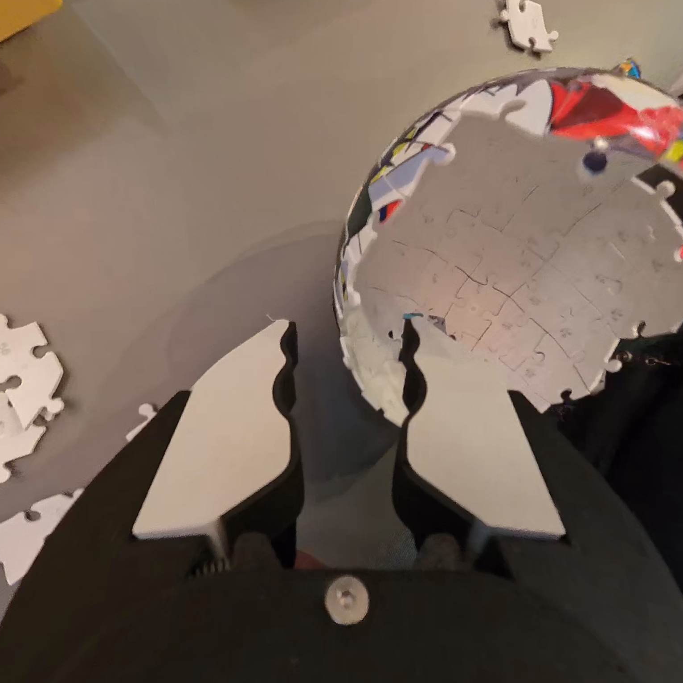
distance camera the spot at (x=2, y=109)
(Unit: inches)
5.8 in
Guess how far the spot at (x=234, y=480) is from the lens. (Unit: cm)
6.9 cm
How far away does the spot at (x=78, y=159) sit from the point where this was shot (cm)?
15.6 cm
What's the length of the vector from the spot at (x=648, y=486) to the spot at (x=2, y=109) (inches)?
14.7 in
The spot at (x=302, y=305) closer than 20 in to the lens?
Yes
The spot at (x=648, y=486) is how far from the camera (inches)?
8.3 in
